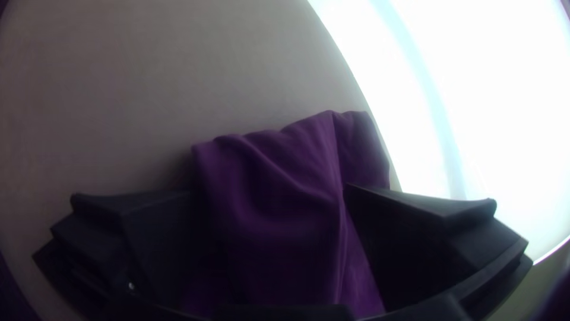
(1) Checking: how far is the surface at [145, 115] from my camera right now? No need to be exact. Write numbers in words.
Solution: nine centimetres
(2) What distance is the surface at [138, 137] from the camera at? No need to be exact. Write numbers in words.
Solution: eight centimetres
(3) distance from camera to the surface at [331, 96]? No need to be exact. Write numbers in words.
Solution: twenty-five centimetres
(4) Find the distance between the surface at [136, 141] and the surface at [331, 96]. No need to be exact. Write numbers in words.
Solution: twenty-two centimetres
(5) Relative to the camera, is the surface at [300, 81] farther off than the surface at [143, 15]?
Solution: yep
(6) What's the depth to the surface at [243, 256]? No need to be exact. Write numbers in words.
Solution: seven centimetres
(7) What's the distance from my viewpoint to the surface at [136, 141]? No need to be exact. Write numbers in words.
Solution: eight centimetres
